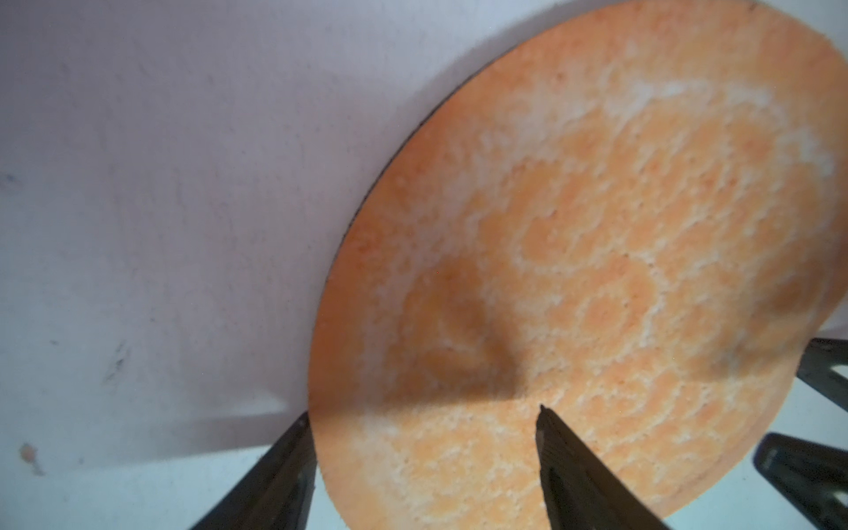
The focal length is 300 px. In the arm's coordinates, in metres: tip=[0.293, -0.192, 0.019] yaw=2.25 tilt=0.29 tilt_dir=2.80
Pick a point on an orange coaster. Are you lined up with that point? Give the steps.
Orange coaster: pixel (593, 251)
Going straight down, the gripper lands at: (423, 428)
Gap right in the picture ≈ 0.051 m
Gap up in the picture ≈ 0.052 m
Picture right, in the arm's axes = (cos(yaw), sin(yaw)) = (cos(2.25), sin(2.25)) = (-0.628, 0.778)
Picture up, in the arm's axes = (-sin(yaw), cos(yaw)) = (-0.778, -0.628)
Move = gap right × picture right + gap up × picture up = 0.051 × (-0.628, 0.778) + 0.052 × (-0.778, -0.628) = (-0.072, 0.007) m
Goal = tip + move = (0.293, -0.192) + (-0.072, 0.007) = (0.221, -0.185) m
Distance to move = √((-0.072)² + 0.007²) = 0.072 m
Lined up (within 0.02 m)? 0.072 ≥ 0.02, so no
